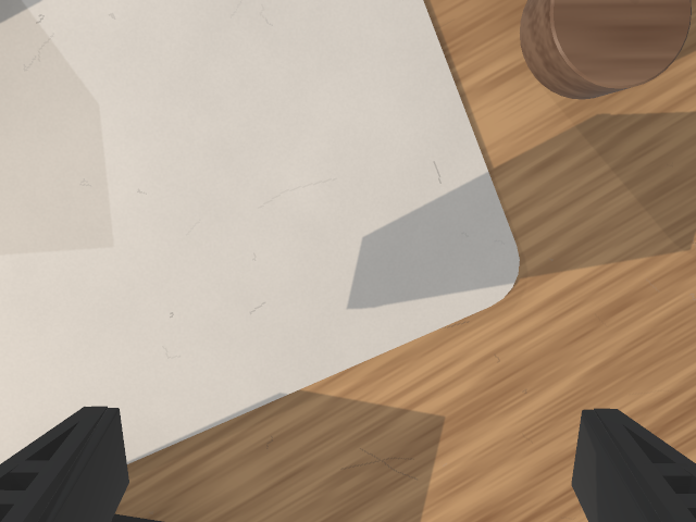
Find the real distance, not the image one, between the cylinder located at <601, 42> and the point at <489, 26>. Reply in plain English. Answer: Straight line: 3 cm.
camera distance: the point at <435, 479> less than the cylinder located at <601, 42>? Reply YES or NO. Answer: NO.
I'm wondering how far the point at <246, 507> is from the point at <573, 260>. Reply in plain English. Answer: Looks like 12 cm.
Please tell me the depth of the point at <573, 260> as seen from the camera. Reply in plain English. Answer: The camera is 19 cm from the point at <573, 260>.
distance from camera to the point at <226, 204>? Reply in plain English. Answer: That's 18 cm.
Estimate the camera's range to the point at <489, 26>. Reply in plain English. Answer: It's 18 cm away.
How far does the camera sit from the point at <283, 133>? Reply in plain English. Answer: I'd say 18 cm.
